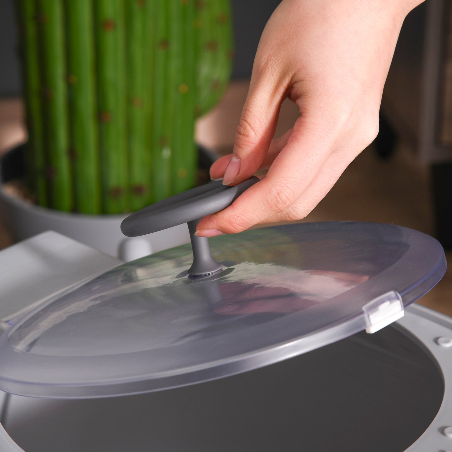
The range from the camera to the handle stem located at (201, 254) is 454 mm.
The distance from the camera to pixel (135, 297) is 440 mm.
The picture puts the plastic clip latch at a depth of 399 mm.
From the plastic clip latch located at (383, 311) to the gray plastic handle grip located at (188, 215) it is 107 mm.
The z-distance from the camera to the gray plastic handle grip is 422 mm.
